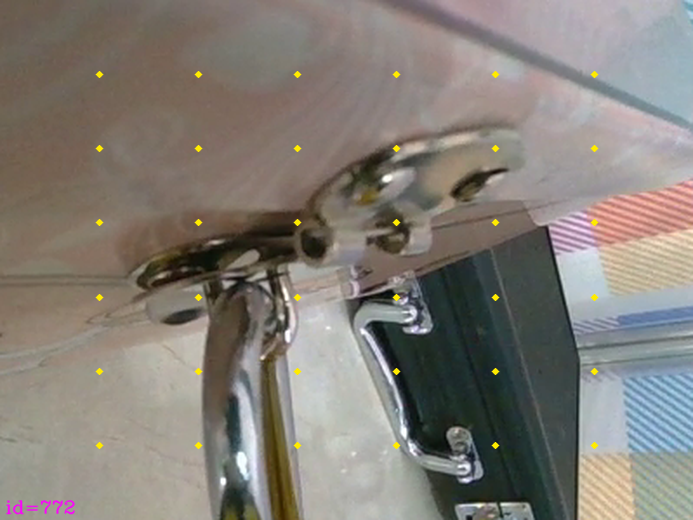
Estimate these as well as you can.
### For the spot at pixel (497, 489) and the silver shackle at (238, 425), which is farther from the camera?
The spot at pixel (497, 489)

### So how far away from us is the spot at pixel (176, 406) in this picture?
208 millimetres

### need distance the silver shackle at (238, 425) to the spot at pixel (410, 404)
305 millimetres

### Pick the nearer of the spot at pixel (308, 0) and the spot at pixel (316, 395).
The spot at pixel (308, 0)

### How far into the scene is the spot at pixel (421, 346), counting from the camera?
332 millimetres

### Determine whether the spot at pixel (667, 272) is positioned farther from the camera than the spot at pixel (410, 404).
Yes

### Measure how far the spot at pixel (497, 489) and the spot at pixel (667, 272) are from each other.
433 millimetres

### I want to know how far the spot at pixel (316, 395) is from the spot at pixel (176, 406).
95 millimetres

